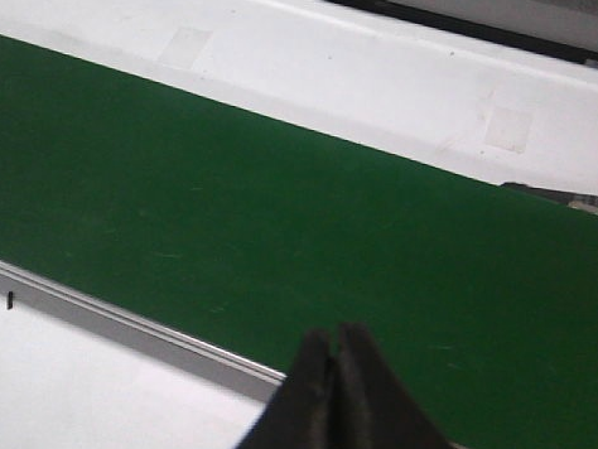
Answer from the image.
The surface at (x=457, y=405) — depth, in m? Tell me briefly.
Looks like 0.293 m.
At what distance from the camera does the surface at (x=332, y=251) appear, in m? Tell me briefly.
0.340 m, roughly.
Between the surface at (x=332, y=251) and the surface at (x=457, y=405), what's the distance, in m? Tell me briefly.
~0.102 m
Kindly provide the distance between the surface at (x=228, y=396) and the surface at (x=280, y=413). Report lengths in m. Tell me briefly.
Looks like 0.304 m.
